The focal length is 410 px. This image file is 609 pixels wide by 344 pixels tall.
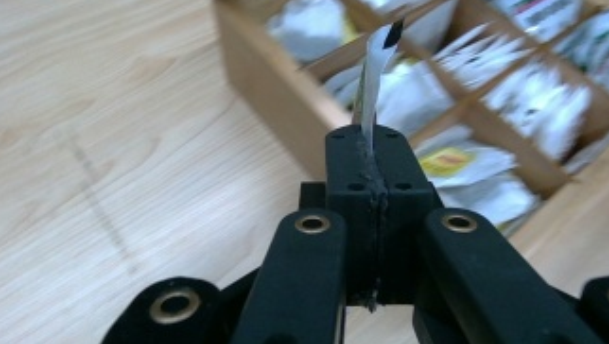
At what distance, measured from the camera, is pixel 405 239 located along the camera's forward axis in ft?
0.270

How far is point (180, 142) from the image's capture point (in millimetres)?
289

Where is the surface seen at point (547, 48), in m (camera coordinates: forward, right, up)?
(0.241, 0.150, 0.076)

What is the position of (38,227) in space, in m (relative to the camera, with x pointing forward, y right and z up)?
(0.256, -0.159, -0.034)

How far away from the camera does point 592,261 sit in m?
0.251

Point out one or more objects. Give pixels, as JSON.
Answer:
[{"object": "tea packet", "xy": [377, 76]}]

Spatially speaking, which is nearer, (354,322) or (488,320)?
(488,320)

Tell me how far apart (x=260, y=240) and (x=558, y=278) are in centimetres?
18.8

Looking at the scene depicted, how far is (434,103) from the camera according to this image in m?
0.231

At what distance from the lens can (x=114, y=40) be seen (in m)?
0.336

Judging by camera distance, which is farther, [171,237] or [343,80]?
[171,237]

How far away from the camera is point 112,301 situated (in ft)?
0.773

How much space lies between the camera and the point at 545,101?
0.228 m

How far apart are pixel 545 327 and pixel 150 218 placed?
0.811 ft

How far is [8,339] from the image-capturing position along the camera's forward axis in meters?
0.225

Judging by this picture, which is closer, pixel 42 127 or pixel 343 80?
pixel 343 80

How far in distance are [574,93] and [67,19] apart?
38.1cm

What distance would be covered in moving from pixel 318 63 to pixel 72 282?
18.7 centimetres
